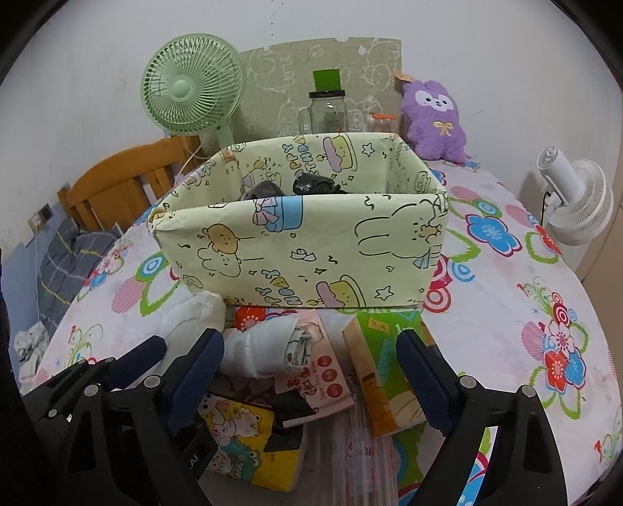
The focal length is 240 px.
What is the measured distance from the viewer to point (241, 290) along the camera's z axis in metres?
0.176

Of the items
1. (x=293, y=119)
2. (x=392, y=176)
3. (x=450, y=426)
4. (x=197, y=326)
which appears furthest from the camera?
(x=293, y=119)

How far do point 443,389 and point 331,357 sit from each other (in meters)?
0.079

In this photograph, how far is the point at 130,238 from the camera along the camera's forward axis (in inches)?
13.09

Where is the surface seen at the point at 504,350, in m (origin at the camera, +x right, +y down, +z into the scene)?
(0.151, 0.065, 0.131)

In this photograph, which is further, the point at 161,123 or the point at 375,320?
the point at 161,123

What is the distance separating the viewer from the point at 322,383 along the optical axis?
0.122m

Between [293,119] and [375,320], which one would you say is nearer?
[375,320]

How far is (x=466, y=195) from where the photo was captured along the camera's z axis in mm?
298

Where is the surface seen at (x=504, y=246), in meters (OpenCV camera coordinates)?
(0.226, -0.023, 0.210)

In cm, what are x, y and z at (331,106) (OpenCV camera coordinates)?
(4.1, -30.3, 37.9)

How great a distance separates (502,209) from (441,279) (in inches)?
8.21

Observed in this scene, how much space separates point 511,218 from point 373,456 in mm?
344

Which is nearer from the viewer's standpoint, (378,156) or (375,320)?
(375,320)

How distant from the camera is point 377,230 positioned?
0.125 meters

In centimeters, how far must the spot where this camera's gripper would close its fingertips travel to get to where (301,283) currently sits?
4.3

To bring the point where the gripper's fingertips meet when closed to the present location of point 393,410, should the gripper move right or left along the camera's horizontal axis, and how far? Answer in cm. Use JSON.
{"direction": "right", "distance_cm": 3.9}

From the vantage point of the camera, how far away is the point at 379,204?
11.5 cm

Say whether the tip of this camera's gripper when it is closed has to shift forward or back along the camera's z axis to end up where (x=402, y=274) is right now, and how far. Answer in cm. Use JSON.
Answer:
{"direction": "forward", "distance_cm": 1.9}

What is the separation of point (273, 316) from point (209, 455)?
129 millimetres

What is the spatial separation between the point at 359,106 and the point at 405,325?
0.556 m

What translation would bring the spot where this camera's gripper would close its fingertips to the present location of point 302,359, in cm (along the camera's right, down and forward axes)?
(-0.5, 1.6, -0.1)

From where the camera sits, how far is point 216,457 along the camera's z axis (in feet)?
0.299

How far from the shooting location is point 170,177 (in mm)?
641

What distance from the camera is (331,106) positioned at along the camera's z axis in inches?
14.92

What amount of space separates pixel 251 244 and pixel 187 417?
10.3 cm

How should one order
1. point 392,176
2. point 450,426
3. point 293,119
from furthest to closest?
point 293,119 → point 392,176 → point 450,426
